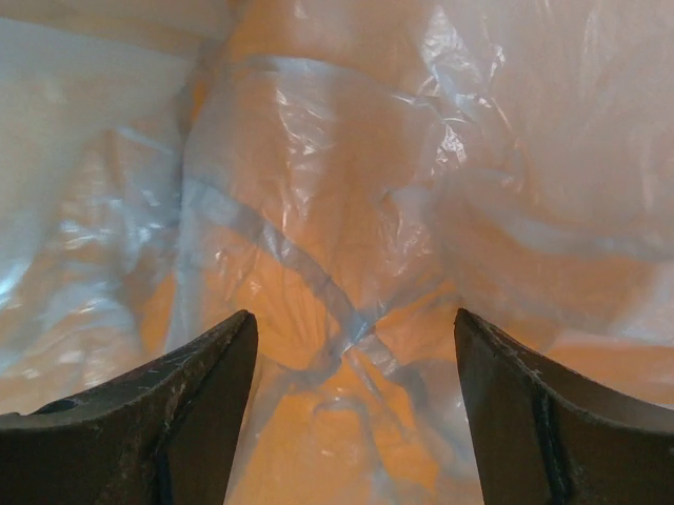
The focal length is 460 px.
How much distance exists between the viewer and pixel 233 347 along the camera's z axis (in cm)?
12.2

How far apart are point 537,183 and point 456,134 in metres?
0.030

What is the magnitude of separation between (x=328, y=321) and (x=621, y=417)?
0.101 meters

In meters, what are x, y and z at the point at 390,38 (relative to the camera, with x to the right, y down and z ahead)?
(0.017, -0.066, 0.140)

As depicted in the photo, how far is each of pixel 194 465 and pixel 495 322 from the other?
9.9 centimetres

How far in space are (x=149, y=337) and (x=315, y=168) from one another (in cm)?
8.8

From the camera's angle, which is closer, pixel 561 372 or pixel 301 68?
pixel 561 372

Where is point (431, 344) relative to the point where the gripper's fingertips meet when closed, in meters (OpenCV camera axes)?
(0.026, 0.010, 0.004)

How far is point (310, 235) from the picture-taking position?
152 millimetres

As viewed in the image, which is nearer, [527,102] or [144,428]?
[144,428]

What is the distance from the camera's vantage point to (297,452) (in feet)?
0.538

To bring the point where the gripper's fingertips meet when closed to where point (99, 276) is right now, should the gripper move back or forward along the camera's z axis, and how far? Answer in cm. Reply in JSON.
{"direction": "forward", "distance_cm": 2.6}

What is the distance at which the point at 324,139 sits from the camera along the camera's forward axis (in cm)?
14.7

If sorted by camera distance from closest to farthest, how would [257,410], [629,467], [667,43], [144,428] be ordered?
[629,467] → [144,428] → [667,43] → [257,410]

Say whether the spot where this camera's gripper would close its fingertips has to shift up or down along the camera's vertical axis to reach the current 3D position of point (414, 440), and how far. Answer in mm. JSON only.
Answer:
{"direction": "down", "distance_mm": 44}

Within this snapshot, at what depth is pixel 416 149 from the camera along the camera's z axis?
0.462ft

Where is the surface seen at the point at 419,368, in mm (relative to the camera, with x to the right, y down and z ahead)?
(28, 40, 153)

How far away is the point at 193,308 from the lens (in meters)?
0.159

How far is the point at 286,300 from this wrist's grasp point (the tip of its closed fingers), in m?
0.024

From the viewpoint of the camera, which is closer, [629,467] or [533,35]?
[629,467]

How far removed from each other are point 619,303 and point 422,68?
96 millimetres

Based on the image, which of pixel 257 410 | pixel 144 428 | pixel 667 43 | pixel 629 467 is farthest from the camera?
pixel 257 410

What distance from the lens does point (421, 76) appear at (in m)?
0.139

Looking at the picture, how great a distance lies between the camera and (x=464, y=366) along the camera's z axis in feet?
0.438

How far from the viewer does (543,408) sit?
7.6cm

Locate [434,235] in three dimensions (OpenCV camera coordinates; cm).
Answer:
(3.2, -0.6, 14.6)

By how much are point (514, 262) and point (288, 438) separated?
0.328 feet
